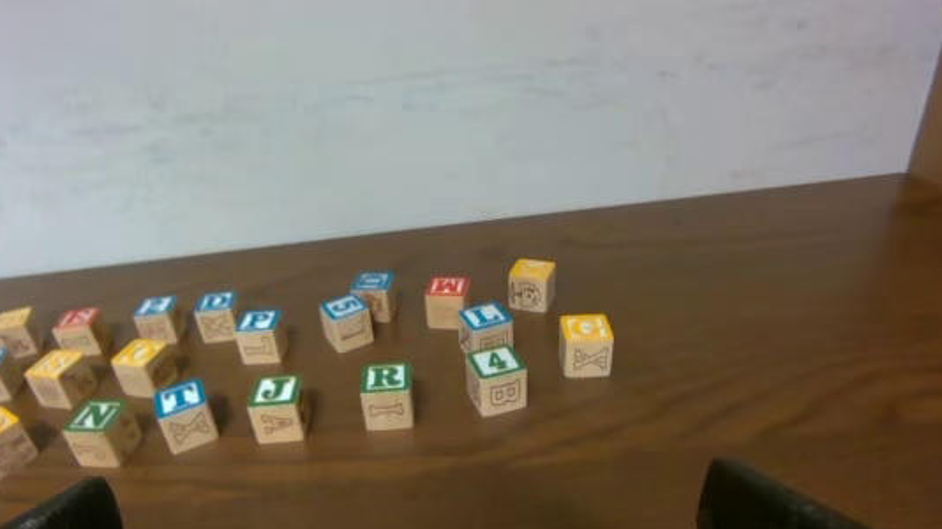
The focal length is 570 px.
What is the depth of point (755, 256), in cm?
48.8
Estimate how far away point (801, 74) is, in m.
0.552
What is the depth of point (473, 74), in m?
0.544
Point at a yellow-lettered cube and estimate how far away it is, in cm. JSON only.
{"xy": [145, 369], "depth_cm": 39.7}
